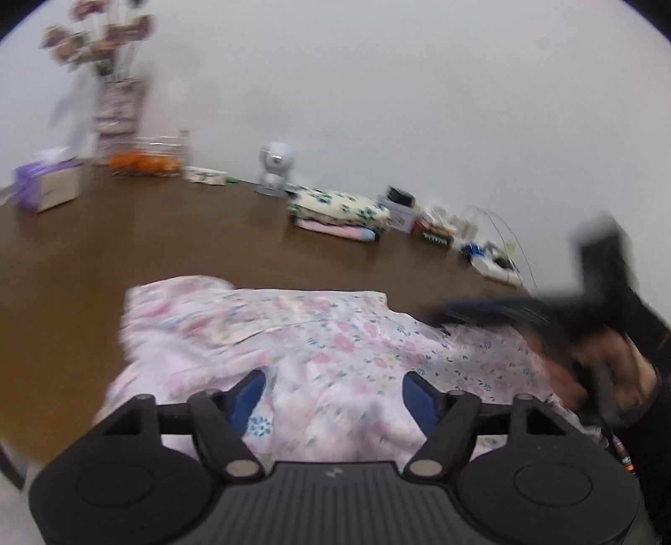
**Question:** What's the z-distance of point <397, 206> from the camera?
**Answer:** 0.787 m.

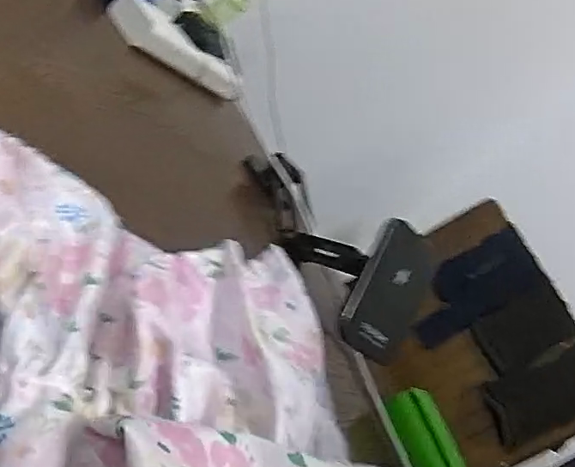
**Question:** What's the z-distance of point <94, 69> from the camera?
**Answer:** 0.424 m.

